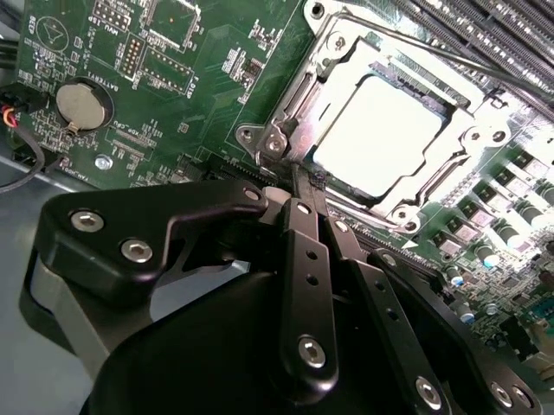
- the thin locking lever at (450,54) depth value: 12.8 centimetres
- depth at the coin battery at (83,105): 14.1 centimetres
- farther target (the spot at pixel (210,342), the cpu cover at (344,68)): the cpu cover at (344,68)
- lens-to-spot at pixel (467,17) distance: 12.1 centimetres
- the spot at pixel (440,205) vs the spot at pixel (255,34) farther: the spot at pixel (440,205)
